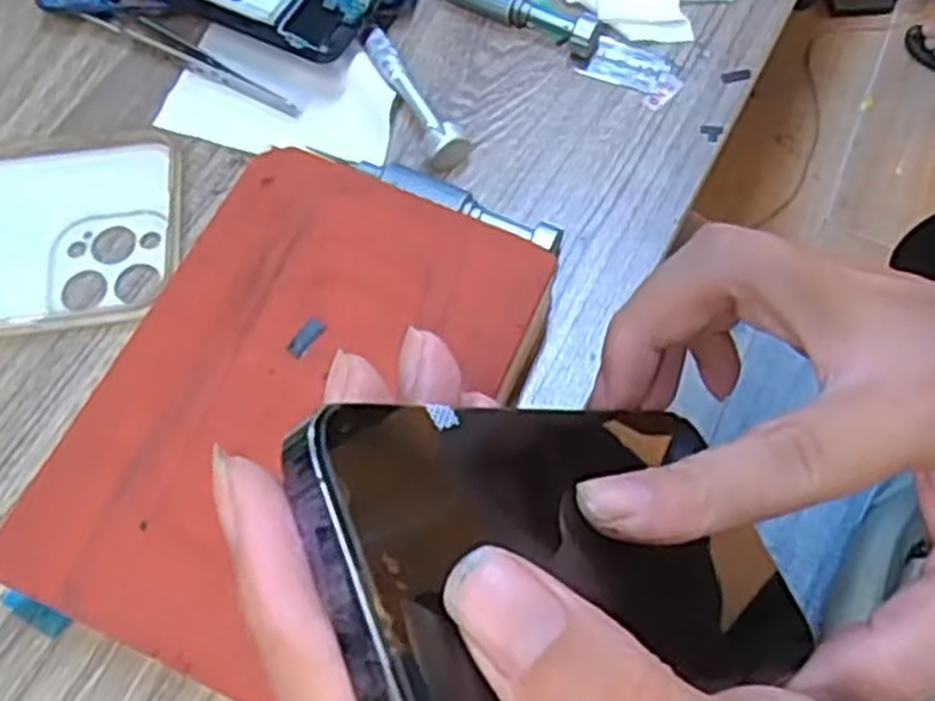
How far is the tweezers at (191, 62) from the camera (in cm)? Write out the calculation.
Edge pixels: (82, 14), (298, 115)
Actual span parallel to the image plane ≈ 10.1 cm
Span in the image = √((298 − 82)² + (115 − 14)²) = 238 px
Focal length ≈ 930 px
Distance = focal length × actual span ÷ span in the image = 930 × 10.1 ÷ 238 = 39.5 cm
